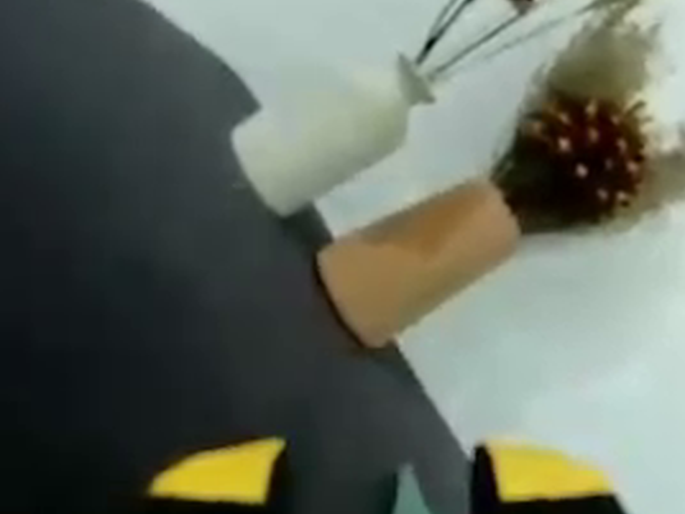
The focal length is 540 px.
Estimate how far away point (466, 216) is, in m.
0.38
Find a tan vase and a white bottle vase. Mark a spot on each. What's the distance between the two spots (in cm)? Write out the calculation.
Tan vase: pixel (389, 272), depth ~ 37.2 cm
White bottle vase: pixel (302, 147), depth ~ 35.8 cm
Difference in the image plane ~ 10.4 cm
Depth difference = 37.2 - 35.8 = 1.4 cm
Straight-line distance = sqrt(difference in the image plane**2 + depth difference**2) = sqrt(10.4**2 + 1.4**2) = 10.5 cm
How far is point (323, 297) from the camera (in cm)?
36.2
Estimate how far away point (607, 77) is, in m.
0.42
